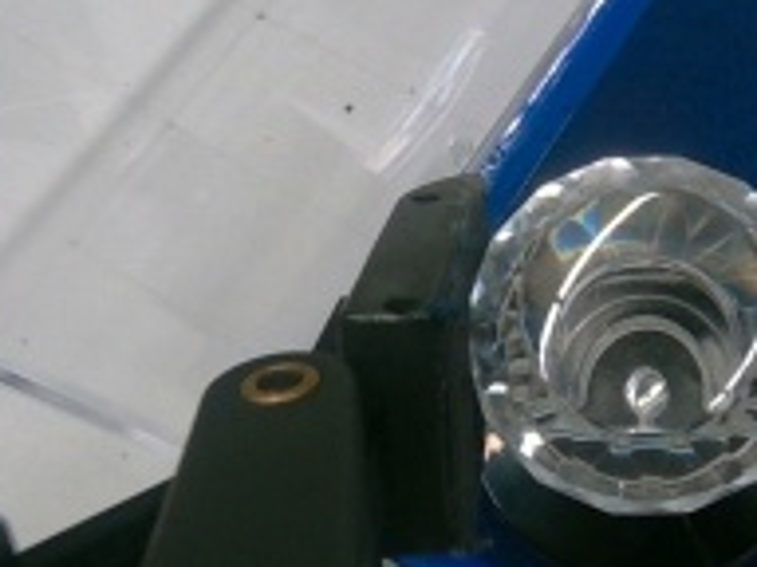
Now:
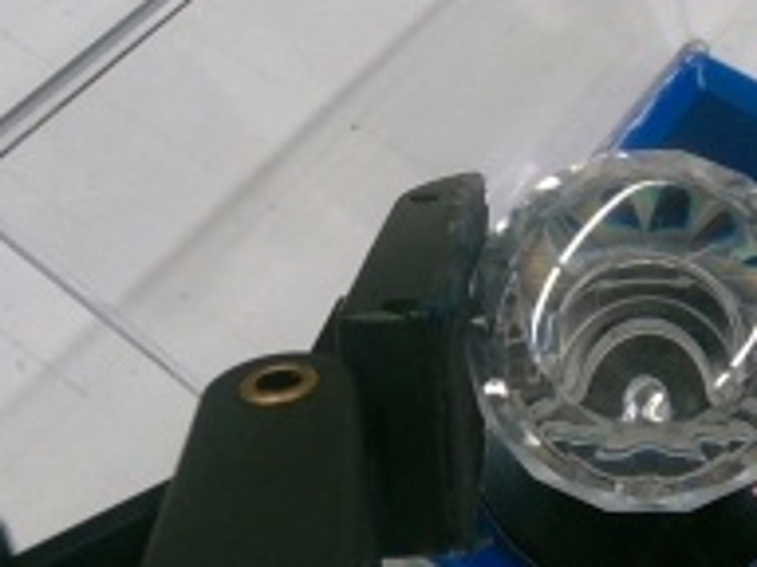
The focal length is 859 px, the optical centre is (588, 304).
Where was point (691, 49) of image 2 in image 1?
out of view
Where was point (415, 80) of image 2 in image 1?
out of view
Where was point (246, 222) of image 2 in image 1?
[139, 145]
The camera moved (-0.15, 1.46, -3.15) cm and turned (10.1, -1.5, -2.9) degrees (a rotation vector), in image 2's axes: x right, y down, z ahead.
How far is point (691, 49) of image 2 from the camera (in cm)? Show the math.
In image 1: out of view, so can't triangulate
Depth by eye ≈ 20.9 cm
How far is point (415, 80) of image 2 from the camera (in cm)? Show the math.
In image 1: out of view, so can't triangulate
Depth by eye ≈ 22.9 cm
